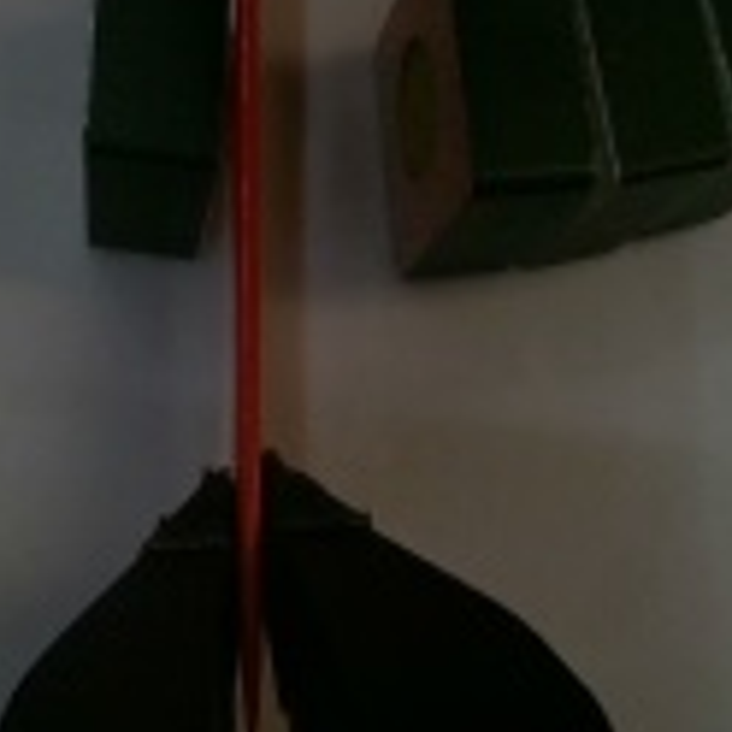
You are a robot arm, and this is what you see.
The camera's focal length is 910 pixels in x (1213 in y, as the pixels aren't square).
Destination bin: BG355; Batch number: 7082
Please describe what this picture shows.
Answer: The picture is a dim view of two dark gripper fingers on either side of a thin red object, with dark green block-like objects resting on a pale surface beyond them.
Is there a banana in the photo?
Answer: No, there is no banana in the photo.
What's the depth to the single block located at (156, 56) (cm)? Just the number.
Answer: 11.7
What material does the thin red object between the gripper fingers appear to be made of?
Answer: The thin red object appears to be made of plastic.
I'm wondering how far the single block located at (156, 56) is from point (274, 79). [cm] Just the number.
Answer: 4.5
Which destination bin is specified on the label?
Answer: The specified destination bin is BG355.
